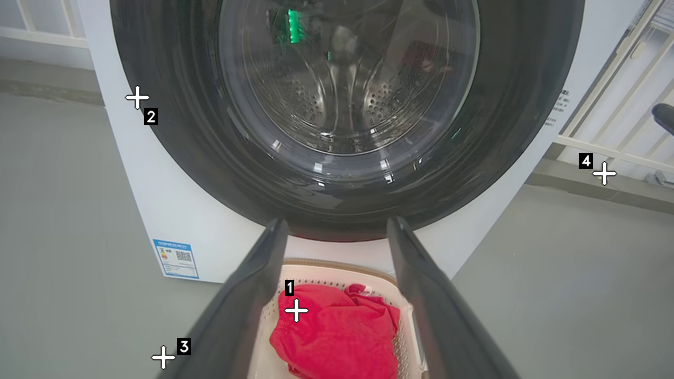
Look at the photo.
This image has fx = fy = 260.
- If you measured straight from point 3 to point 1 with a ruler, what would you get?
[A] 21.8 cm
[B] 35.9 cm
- A
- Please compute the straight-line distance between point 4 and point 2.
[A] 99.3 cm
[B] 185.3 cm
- B
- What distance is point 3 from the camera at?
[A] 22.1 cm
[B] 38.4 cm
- B
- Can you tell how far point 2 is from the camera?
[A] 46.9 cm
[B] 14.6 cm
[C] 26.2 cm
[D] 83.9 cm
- C
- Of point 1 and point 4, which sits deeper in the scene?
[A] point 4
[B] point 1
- A
